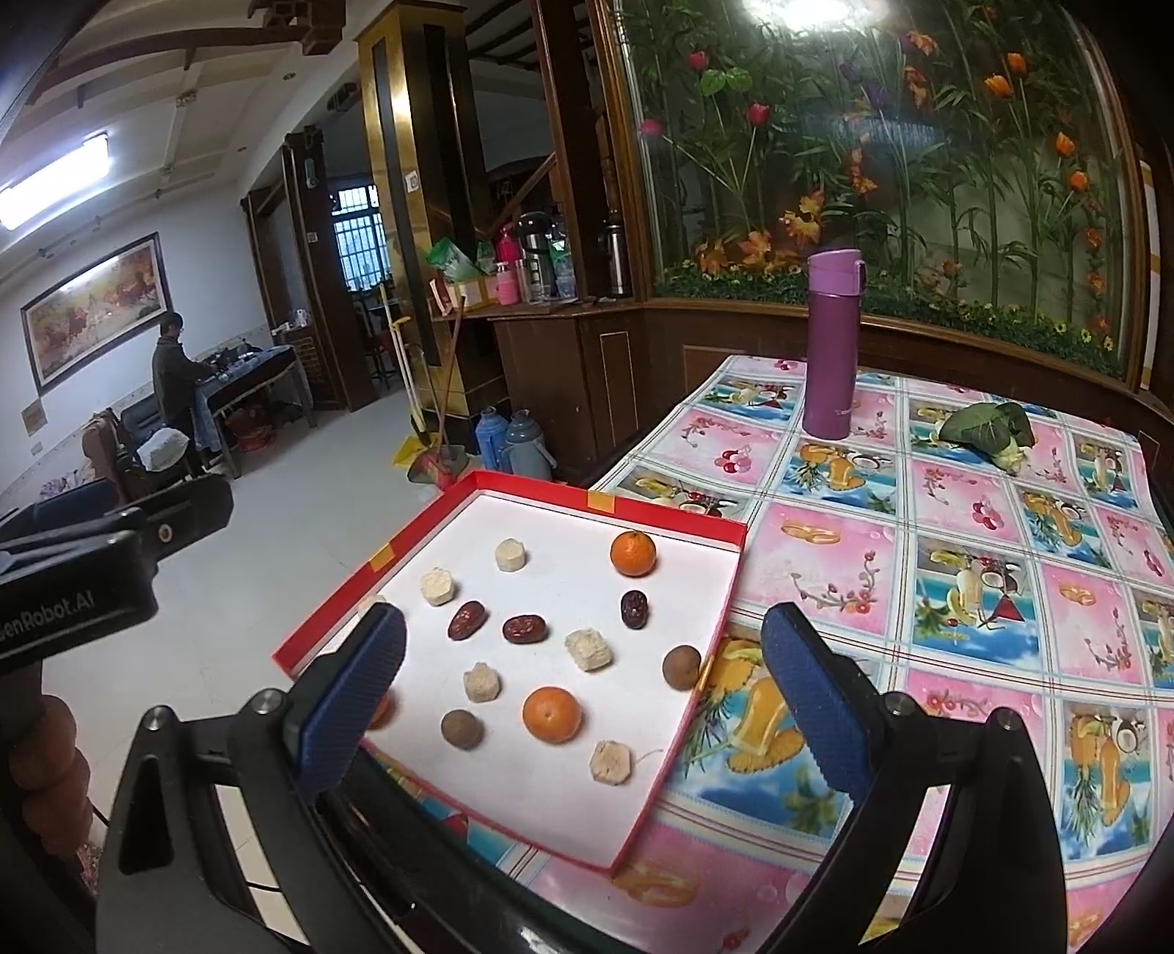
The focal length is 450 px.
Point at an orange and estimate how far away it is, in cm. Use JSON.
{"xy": [633, 551], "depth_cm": 31.8}
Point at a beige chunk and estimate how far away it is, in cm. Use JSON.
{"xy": [613, 756], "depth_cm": 20.2}
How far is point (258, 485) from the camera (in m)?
2.50
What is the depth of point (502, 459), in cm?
182.0
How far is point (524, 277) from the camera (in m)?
1.70
